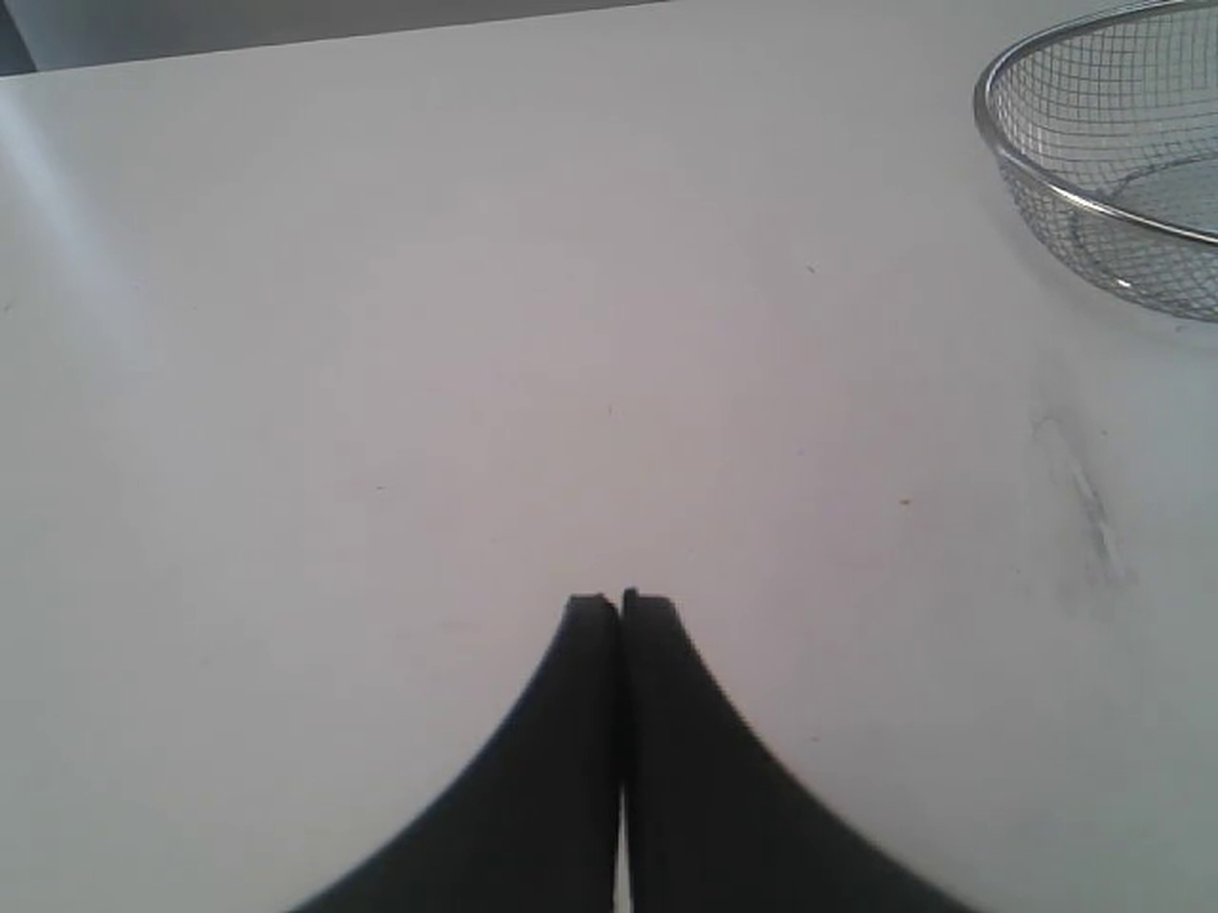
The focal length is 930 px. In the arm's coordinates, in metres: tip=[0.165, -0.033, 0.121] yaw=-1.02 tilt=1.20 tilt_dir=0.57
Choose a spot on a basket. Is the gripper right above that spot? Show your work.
Basket: pixel (1114, 212)
Going straight down, the gripper lands: below the picture
Offset right in the picture ≈ 0.163 m
Offset up in the picture ≈ 0.210 m
Picture right, in the arm's axes = (cos(yaw), sin(yaw)) = (cos(-1.02), sin(-1.02)) = (0.523, -0.852)
Picture up, in the arm's axes = (-sin(yaw), cos(yaw)) = (0.852, 0.523)
Move = offset right × picture right + offset up × picture up = 0.163 × (0.523, -0.852) + 0.210 × (0.852, 0.523) = (0.264, -0.029) m
New position = tip + move = (0.165, -0.033) + (0.264, -0.029) = (0.429, -0.062) m
Distance to move = √(0.264² + (-0.029)²) = 0.266 m
Lined up (within 0.02 m)? 0.266 ≥ 0.02, so no
